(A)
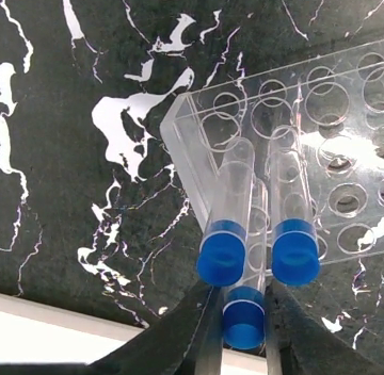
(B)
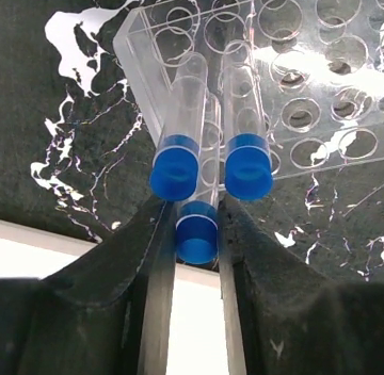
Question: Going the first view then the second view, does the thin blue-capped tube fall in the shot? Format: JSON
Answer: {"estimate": "no"}

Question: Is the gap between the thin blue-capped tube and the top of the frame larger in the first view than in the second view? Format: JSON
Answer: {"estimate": "yes"}

